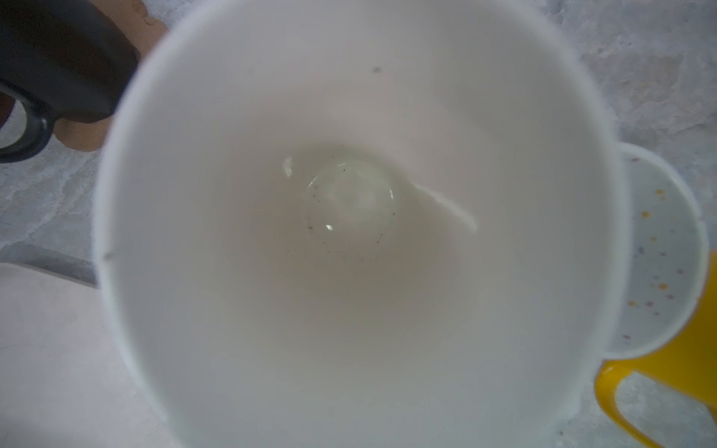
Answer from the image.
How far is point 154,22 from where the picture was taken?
Point 154,22 is at a depth of 0.206 m.
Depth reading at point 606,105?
Point 606,105 sits 0.218 m from the camera.
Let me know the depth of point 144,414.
By my estimate, point 144,414 is 0.199 m from the camera.
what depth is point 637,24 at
The z-distance from the camera to point 637,24 is 0.221 m.
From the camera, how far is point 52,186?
Measured from the camera, point 52,186 is 0.204 m away.
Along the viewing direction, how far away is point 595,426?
In camera coordinates, point 595,426 has a depth of 0.210 m.
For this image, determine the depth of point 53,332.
From where the picture was taken, point 53,332 is about 0.198 m away.
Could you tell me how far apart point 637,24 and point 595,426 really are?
The actual distance between point 637,24 and point 595,426 is close to 0.325 m.
